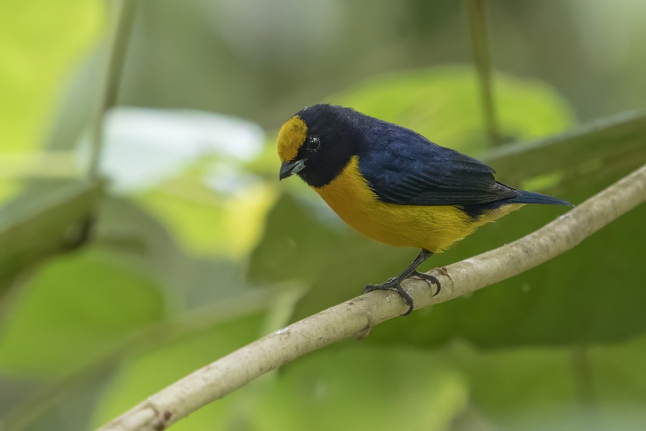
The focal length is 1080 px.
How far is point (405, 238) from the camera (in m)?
0.340
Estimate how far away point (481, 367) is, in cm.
44.5
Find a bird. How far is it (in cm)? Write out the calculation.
Position in the image: (394, 183)
Edge pixels: (278, 137), (569, 204)
Apparent size = √((569 − 278)² + (204 − 137)²) = 299 px
Physical size ≈ 9.6 cm
Depth = focal length × physical size ÷ apparent size = 1080 × 9.6 ÷ 299 = 34.7 cm
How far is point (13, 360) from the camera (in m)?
0.483
